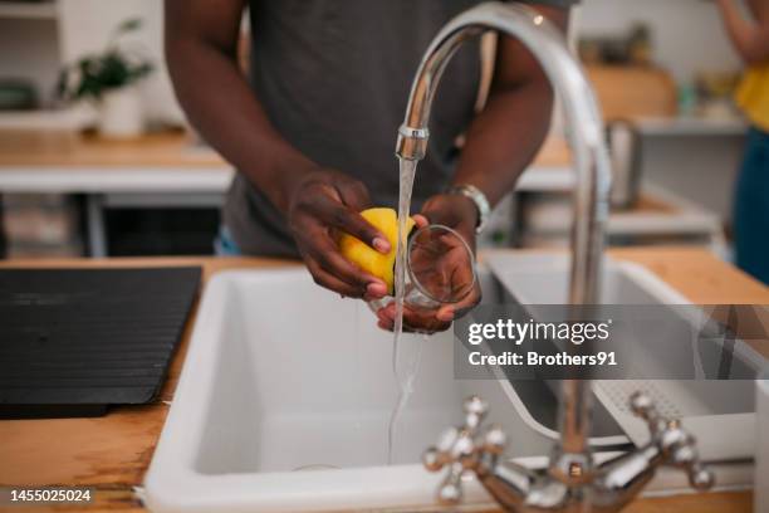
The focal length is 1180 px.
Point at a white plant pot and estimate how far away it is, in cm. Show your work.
Location: (121, 113)
Endpoints: (118, 137), (126, 87)
Apparent span = sqrt((126 - 118)**2 + (137 - 87)**2) = 51 px
True span ~ 12.0 cm
Distance from the camera = focal length * true span / apparent span = 1180 * 12.0 / 51 = 277.6 cm
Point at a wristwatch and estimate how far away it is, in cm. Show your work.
Location: (476, 200)
Endpoints: (461, 184), (488, 221)
Apparent span = sqrt((488 - 461)**2 + (221 - 184)**2) = 46 px
True span ~ 4.8 cm
Distance from the camera = focal length * true span / apparent span = 1180 * 4.8 / 46 = 123.1 cm
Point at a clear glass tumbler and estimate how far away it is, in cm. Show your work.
Location: (435, 269)
Endpoints: (375, 312), (463, 238)
Apparent span = sqrt((463 - 375)**2 + (312 - 238)**2) = 115 px
True span ~ 10.7 cm
Distance from the camera = focal length * true span / apparent span = 1180 * 10.7 / 115 = 109.8 cm
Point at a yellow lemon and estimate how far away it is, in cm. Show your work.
Location: (372, 254)
Endpoints: (370, 273), (386, 208)
Apparent span = sqrt((386 - 370)**2 + (273 - 208)**2) = 67 px
True span ~ 6.2 cm
Distance from the camera = focal length * true span / apparent span = 1180 * 6.2 / 67 = 109.2 cm
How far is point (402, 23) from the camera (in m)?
1.409
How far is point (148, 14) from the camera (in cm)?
296.2
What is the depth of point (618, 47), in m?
3.661
